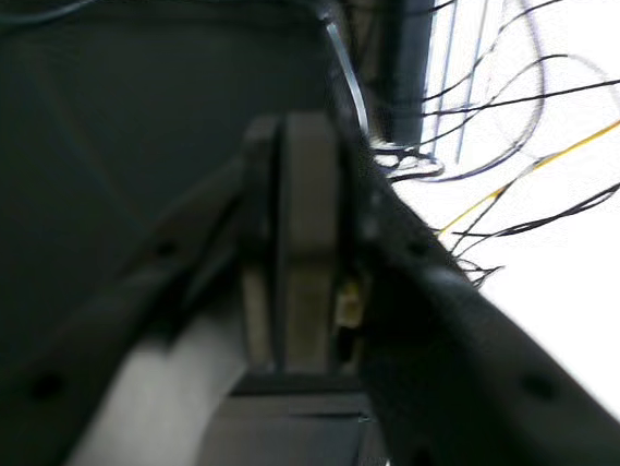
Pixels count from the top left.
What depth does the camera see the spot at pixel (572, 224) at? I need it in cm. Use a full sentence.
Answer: From where the picture was taken, the spot at pixel (572, 224) is about 75.0 centimetres away.
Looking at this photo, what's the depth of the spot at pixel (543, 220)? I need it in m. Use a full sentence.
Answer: In camera coordinates, the spot at pixel (543, 220) has a depth of 0.748 metres.
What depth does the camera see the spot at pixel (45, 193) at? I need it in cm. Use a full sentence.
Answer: From where the picture was taken, the spot at pixel (45, 193) is about 32.3 centimetres away.
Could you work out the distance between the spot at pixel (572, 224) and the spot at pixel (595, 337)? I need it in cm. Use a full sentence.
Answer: Measured in 3D, the distance from the spot at pixel (572, 224) to the spot at pixel (595, 337) is 21.2 centimetres.
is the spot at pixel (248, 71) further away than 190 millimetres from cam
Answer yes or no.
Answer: Yes
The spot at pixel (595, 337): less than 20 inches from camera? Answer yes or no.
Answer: No
